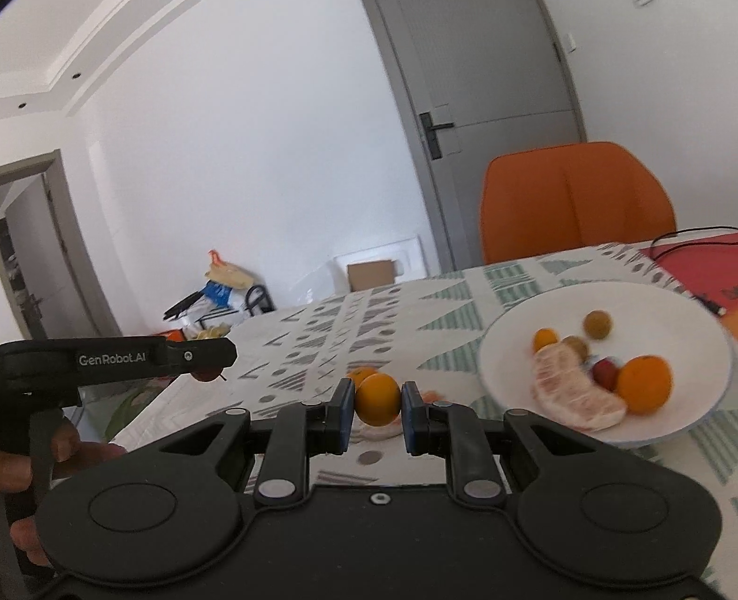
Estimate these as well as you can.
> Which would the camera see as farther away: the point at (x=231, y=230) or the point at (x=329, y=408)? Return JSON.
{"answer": "point at (x=231, y=230)"}
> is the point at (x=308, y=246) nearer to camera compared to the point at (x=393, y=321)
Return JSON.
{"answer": false}
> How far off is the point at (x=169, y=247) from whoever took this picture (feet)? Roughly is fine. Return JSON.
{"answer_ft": 7}
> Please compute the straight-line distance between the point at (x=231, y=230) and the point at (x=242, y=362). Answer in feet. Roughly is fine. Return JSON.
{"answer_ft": 5}
